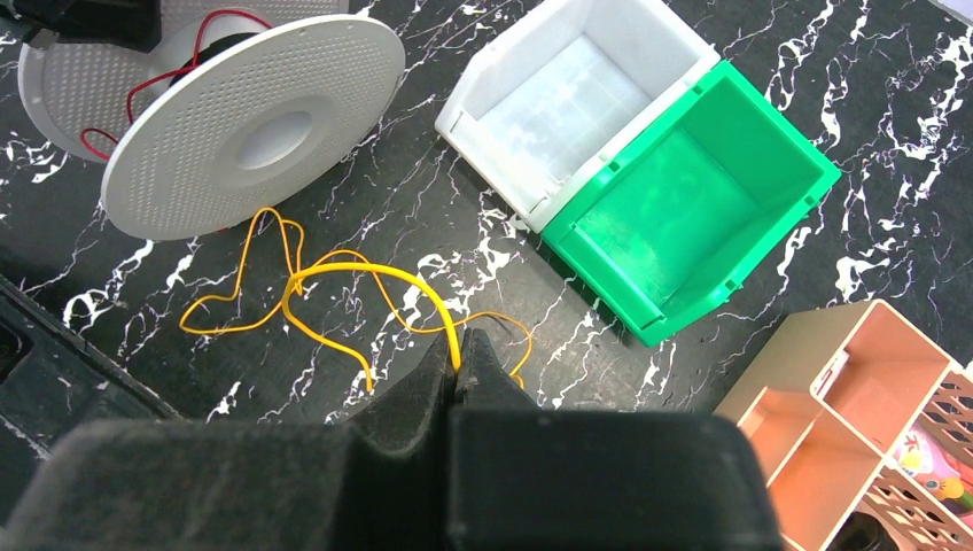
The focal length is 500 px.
Length of the green plastic bin at pixel x=677, y=218 (longest side), in cm? No need to be exact. Tip to tip, the green plastic bin at pixel x=677, y=218 measures about 18 cm.
How broad is the green plastic bin at pixel x=677, y=218, in cm? No need to be exact. In reality, the green plastic bin at pixel x=677, y=218 is 12 cm wide.
How far does the white bin at pixel x=566, y=86 lie from the point of view of this shot, in cm? No need to be exact. The depth of the white bin at pixel x=566, y=86 is 44 cm.
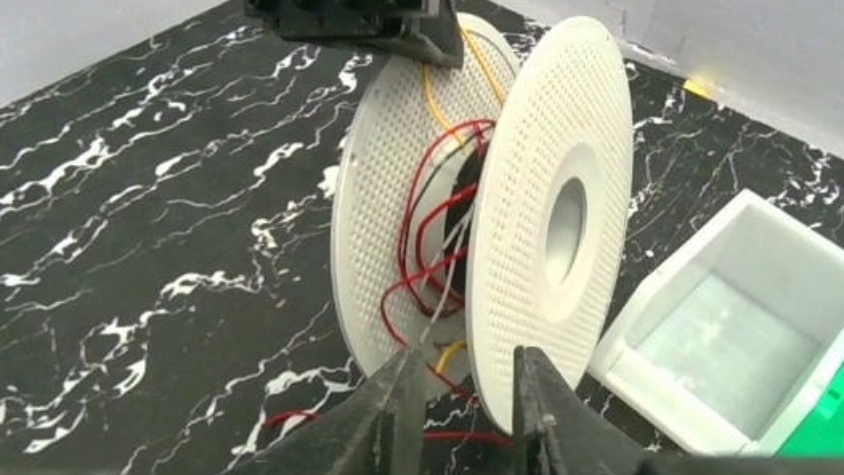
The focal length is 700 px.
How broad is the white bin, in cm? No need to be exact. In reality, the white bin is 12 cm wide.
How far does the white round perforated plastic spool at pixel x=536, y=201 lie from the point of view of this shot, in cm? No need to be exact. The depth of the white round perforated plastic spool at pixel x=536, y=201 is 29 cm.
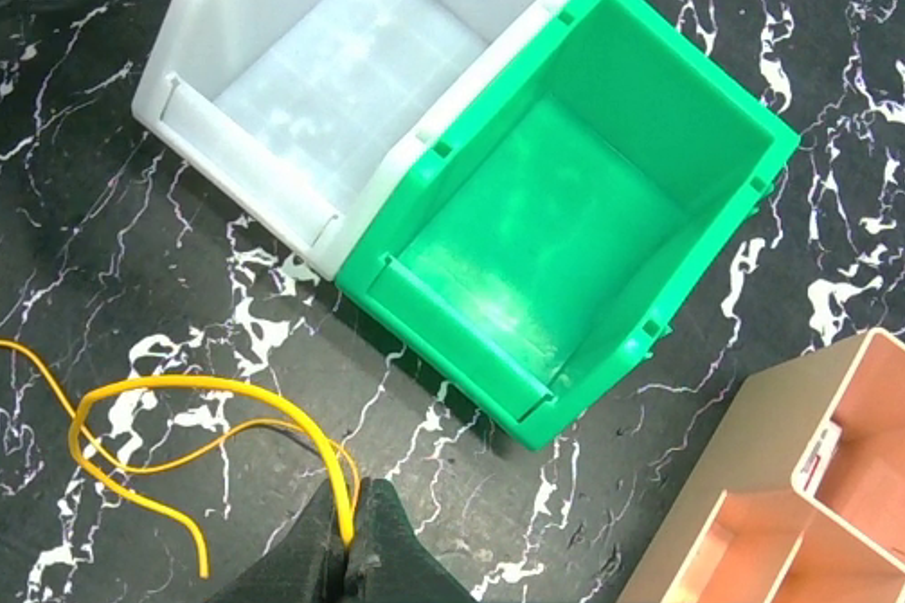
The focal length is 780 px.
How far does the white bin at pixel x=322, y=62 lie from the point of view of this shot, in cm? No need to be exact. The depth of the white bin at pixel x=322, y=62 is 40 cm.
